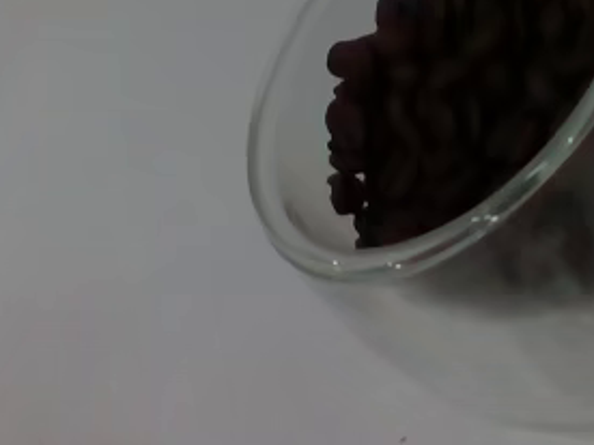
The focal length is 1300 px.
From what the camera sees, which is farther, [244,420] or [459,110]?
[244,420]

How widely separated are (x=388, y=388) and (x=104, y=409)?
0.112m

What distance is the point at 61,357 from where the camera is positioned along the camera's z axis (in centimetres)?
41.5

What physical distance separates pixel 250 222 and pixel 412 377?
91 millimetres

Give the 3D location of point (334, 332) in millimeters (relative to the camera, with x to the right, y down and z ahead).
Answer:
(9, 27, 328)

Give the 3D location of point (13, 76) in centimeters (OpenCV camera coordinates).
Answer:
(-11.7, -6.1, 54.2)

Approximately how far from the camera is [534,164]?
7.64 inches

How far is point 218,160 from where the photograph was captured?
1.320ft

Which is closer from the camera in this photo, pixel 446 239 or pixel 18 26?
pixel 446 239

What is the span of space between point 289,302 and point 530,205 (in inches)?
6.10

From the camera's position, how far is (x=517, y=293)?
8.61 inches

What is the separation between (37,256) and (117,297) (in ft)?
0.201

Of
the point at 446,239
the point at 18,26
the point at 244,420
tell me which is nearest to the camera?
the point at 446,239

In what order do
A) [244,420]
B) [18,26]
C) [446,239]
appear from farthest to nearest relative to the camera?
1. [18,26]
2. [244,420]
3. [446,239]

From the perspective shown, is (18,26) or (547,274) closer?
(547,274)

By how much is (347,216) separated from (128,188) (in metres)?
0.199

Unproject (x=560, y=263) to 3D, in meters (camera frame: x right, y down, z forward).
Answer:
(0.043, 0.007, 0.212)

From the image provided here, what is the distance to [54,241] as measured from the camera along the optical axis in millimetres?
453

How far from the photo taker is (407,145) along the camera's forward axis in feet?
0.801

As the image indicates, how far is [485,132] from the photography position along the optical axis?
0.235 metres

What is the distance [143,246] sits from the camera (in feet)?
1.350

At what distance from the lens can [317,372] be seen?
326 mm
